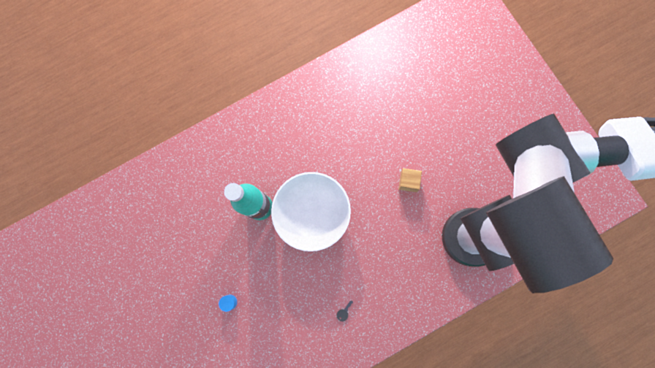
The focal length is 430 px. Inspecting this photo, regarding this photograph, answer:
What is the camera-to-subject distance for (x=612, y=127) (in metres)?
0.700

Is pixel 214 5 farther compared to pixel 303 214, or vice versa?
pixel 214 5

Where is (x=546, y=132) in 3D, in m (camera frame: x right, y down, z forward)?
(0.317, -0.075, 0.629)

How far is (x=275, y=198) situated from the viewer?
91.2 cm

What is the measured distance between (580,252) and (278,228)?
58.7 centimetres

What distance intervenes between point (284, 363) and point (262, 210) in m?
0.330

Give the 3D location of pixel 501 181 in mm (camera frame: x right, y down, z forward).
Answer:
(385, -6, 960)

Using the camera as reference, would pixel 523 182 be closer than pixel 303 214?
Yes

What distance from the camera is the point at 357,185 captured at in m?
0.975

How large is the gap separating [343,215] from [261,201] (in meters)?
0.188

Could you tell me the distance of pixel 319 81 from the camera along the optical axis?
1.021 m

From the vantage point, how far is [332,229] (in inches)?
37.20

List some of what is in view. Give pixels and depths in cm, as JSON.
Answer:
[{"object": "bottle", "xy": [248, 201], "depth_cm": 80.5}, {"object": "key", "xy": [343, 312], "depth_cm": 92.6}, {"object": "cylinder", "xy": [227, 303], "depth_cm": 91.8}, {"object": "cube", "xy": [410, 180], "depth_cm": 92.9}]

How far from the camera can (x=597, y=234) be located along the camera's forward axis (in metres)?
0.474

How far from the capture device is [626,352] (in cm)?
146.0

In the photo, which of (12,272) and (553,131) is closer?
(553,131)

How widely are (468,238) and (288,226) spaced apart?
1.227 feet

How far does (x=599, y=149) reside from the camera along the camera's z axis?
0.661 m
